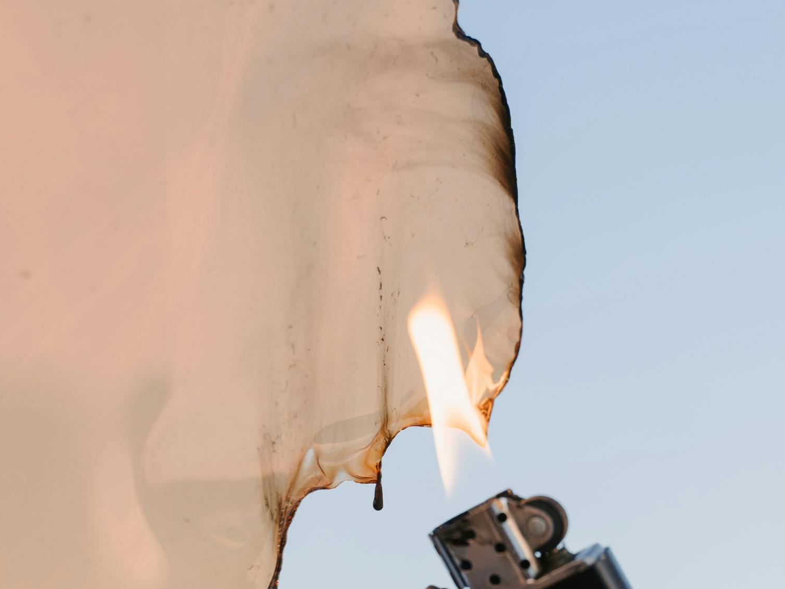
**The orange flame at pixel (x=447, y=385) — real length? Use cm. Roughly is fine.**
4 cm.

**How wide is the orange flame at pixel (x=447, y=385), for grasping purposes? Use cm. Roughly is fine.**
1 cm.

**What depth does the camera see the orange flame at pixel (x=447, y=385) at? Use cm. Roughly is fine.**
25 cm.

